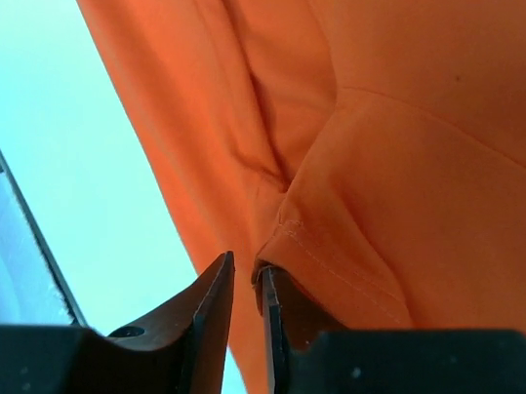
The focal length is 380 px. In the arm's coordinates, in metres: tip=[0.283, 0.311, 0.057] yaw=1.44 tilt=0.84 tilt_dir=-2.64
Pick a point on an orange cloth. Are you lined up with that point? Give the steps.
Orange cloth: pixel (362, 136)
Going straight down, the gripper lands at: (292, 241)
Error right in the image ~ 0.035 m
Error up in the image ~ 0.049 m
Image right, in the arm's axes = (cos(yaw), sin(yaw)) = (cos(1.44), sin(1.44)) = (0.130, 0.991)
Image up, in the arm's axes = (-sin(yaw), cos(yaw)) = (-0.991, 0.130)
Move = error right * image right + error up * image up = 0.035 * (0.130, 0.991) + 0.049 * (-0.991, 0.130) = (-0.044, 0.041) m
Target = tip + move = (0.283, 0.311) + (-0.044, 0.041) = (0.239, 0.352) m
Distance to move = sqrt((-0.044)**2 + 0.041**2) = 0.060 m
Lined up (within 0.02 m)? 0.060 >= 0.02, so no
